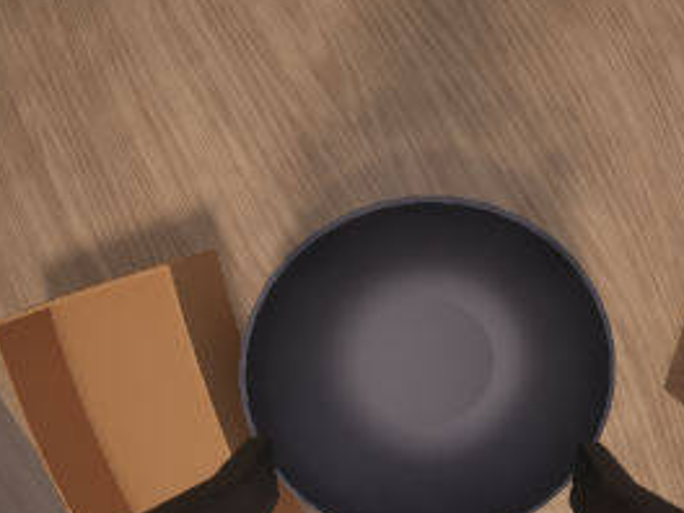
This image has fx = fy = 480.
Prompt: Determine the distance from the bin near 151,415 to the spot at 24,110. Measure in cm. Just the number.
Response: 22.6

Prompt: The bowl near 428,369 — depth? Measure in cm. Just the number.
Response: 25.7

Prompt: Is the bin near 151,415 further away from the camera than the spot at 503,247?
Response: Yes.

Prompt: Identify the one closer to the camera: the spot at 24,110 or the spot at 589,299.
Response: spot at 589,299

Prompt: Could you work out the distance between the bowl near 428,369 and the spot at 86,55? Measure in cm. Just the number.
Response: 29.0

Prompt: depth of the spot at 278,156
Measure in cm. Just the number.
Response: 25.7

